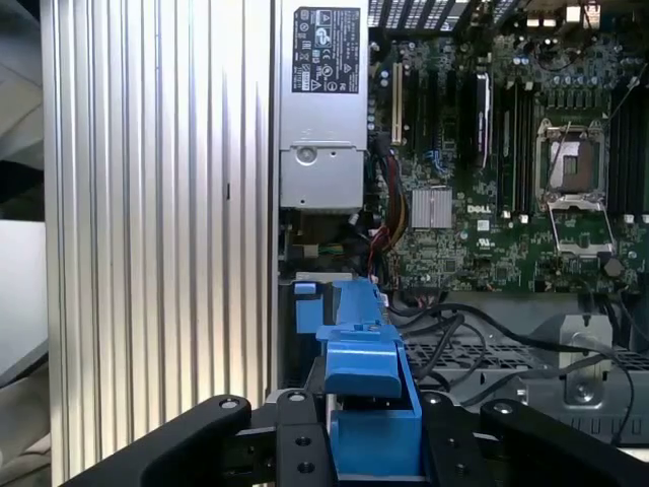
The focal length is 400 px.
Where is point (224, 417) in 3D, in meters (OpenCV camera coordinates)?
(-0.026, 0.044, 0.104)

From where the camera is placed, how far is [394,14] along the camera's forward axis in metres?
0.40

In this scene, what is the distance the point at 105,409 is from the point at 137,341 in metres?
0.09

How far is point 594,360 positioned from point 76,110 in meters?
0.59

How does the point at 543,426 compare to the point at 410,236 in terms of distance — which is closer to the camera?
the point at 543,426

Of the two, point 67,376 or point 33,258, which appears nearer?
point 67,376

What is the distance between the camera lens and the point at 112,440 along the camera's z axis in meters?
0.47

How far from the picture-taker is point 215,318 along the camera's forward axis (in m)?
0.47

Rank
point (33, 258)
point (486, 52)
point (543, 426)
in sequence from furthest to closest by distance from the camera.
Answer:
1. point (33, 258)
2. point (486, 52)
3. point (543, 426)

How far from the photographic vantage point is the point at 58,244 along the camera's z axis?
465mm

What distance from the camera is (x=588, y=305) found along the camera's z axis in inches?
18.17

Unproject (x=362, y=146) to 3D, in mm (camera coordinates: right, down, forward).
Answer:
(29, -76, 300)

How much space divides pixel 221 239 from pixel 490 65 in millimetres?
333

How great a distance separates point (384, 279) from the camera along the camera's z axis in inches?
16.82

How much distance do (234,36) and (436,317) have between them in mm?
397

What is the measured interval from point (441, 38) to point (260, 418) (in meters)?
0.45

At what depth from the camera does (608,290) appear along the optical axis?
1.474 ft

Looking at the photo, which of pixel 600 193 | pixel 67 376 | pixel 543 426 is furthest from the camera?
pixel 67 376

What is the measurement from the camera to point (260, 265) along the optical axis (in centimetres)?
46.8

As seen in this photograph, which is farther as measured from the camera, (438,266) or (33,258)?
(33,258)

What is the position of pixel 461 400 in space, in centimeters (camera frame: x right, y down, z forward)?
(12.9, 14.2, 37.4)

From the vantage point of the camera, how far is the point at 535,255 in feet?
1.48

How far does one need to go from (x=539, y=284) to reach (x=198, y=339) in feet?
1.30
